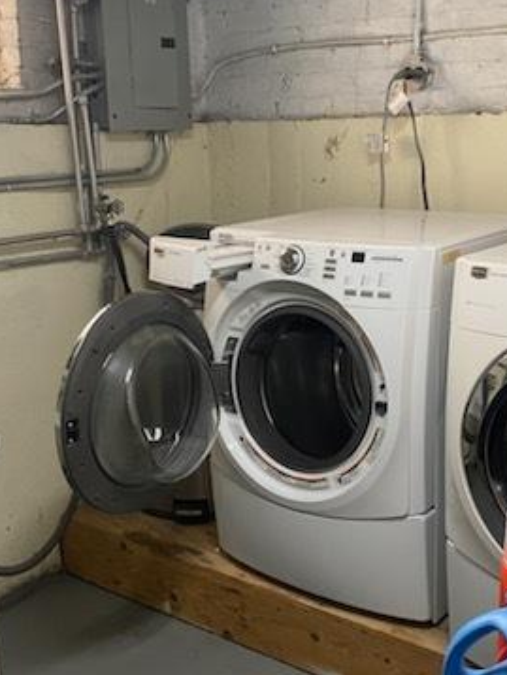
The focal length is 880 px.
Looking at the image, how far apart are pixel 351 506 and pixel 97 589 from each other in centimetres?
107

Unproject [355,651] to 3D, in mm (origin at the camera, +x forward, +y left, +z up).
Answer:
(2231, -257, -790)

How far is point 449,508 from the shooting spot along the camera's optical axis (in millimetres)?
2014

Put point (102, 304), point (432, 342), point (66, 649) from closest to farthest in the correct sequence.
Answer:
point (432, 342) → point (66, 649) → point (102, 304)

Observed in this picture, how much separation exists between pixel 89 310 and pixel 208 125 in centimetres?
88

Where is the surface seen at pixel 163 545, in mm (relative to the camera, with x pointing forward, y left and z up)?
(2639, 266, -615)

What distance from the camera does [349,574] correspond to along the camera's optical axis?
7.34 ft

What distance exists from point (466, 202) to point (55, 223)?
1310 millimetres

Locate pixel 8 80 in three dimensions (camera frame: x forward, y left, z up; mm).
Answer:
(2727, 753, 793)

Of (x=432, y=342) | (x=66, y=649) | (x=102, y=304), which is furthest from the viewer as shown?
(x=102, y=304)

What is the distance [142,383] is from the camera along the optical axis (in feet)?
7.38

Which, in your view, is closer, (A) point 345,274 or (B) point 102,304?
(A) point 345,274

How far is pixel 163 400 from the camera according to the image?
7.70 ft

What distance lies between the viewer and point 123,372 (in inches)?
84.3

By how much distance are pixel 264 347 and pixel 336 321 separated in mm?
279

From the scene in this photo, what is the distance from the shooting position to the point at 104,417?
2.12m

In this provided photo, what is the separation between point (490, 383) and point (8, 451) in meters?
1.62

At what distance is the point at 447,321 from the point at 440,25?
3.77ft

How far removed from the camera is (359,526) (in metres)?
2.18

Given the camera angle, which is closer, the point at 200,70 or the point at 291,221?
the point at 291,221

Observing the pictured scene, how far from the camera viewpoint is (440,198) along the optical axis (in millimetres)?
2817

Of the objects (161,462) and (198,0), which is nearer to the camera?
(161,462)

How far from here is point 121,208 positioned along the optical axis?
2.96 meters
